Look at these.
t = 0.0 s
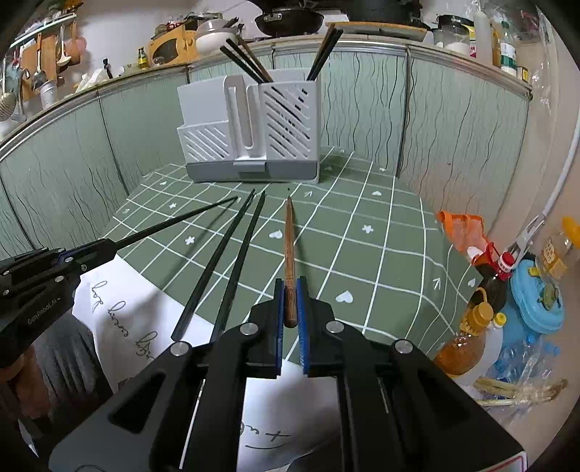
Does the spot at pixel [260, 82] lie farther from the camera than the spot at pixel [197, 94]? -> No
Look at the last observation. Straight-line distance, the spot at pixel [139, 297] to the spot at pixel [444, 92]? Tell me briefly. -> Roughly 80.9 cm in a straight line.
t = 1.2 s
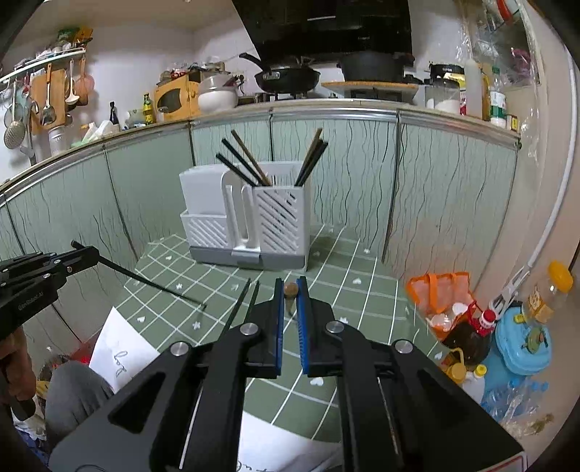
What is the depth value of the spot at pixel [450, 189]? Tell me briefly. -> The camera is 55.7 cm from the spot at pixel [450, 189].
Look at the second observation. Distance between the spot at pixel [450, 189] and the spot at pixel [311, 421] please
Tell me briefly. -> Close to 70.3 cm.
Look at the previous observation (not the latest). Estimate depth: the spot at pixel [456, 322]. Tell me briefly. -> The spot at pixel [456, 322] sits about 21.7 cm away.
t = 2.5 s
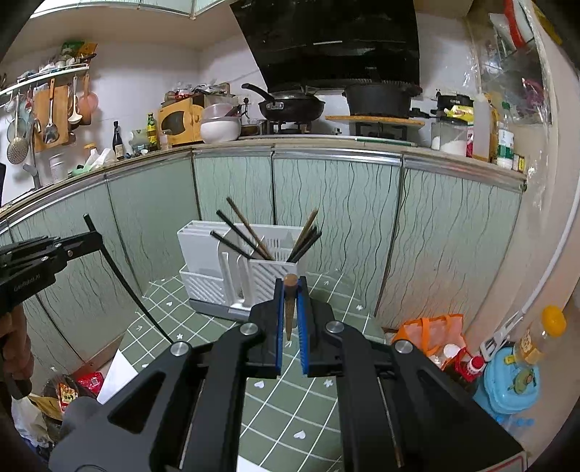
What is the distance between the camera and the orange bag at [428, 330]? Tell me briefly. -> Around 54.0 cm.
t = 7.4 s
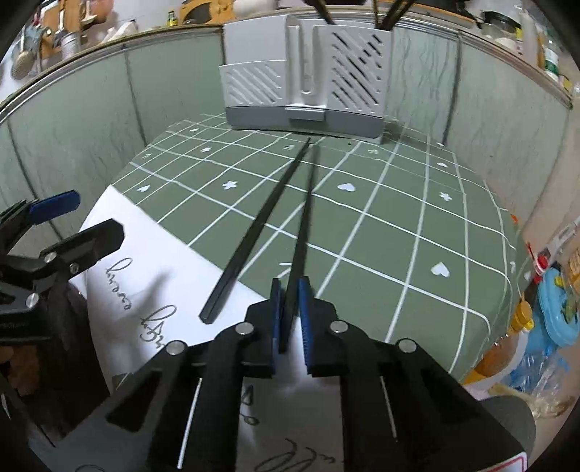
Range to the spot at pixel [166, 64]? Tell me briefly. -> I'd estimate 55.1 cm.
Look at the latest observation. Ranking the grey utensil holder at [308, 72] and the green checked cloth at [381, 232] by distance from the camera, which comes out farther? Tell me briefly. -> I think the grey utensil holder.
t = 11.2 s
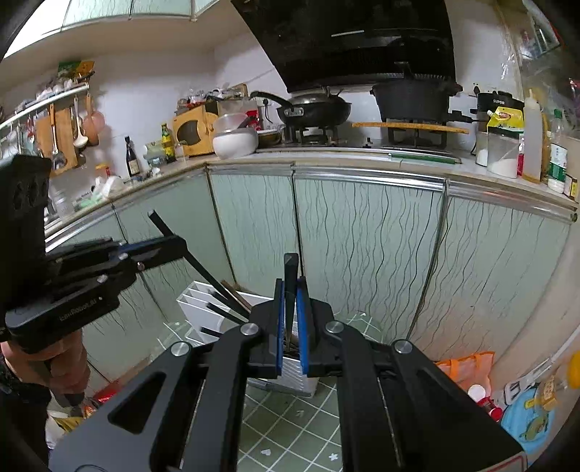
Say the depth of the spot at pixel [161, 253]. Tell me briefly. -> 13.9 cm.
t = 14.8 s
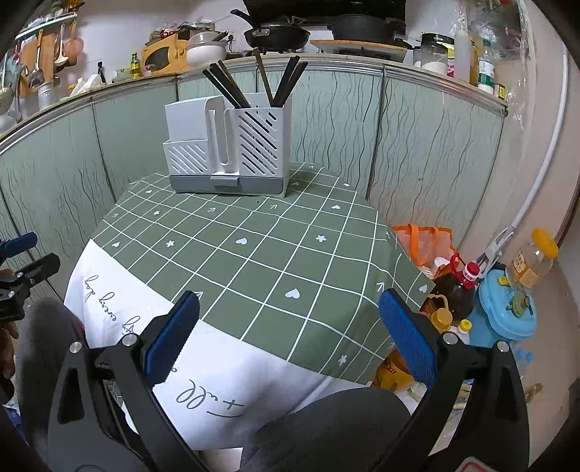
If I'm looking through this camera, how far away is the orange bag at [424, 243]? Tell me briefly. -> Approximately 62.3 cm.
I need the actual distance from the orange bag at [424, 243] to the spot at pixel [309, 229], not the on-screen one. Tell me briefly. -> The distance is about 50.6 cm.
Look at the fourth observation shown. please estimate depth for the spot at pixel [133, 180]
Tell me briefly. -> It's 23.2 cm away.
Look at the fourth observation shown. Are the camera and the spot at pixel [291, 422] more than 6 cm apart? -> Yes
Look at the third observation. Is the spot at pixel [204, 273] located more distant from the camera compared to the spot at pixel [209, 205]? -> No
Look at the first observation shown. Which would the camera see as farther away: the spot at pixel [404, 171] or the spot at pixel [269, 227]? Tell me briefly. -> The spot at pixel [404, 171] is the more distant one.
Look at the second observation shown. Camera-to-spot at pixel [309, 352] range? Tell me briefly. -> The camera is 7.1 cm from the spot at pixel [309, 352].
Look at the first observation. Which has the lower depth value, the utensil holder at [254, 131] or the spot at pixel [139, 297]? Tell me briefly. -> Pretty sure it's the spot at pixel [139, 297].
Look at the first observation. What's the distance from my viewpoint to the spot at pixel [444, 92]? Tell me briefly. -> Looks like 42.9 cm.
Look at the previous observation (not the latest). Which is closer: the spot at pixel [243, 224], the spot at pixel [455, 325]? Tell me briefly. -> Going with the spot at pixel [455, 325].
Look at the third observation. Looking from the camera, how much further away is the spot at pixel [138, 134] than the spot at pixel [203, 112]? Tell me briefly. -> Estimated 22.6 cm.
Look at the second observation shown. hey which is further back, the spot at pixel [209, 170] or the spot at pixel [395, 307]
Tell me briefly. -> That's the spot at pixel [209, 170].
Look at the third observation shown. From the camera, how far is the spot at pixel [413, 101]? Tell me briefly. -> 88.8 cm.
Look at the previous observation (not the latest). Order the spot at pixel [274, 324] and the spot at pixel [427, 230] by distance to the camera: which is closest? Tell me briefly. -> That would be the spot at pixel [274, 324].
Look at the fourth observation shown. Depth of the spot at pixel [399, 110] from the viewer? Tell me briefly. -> It's about 55.8 cm away.
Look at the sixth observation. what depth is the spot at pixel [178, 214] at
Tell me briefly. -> Estimated at 35.6 cm.
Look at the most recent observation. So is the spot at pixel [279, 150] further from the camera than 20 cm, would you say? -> Yes
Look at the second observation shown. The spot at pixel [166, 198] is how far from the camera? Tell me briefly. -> Depth: 90.7 cm.
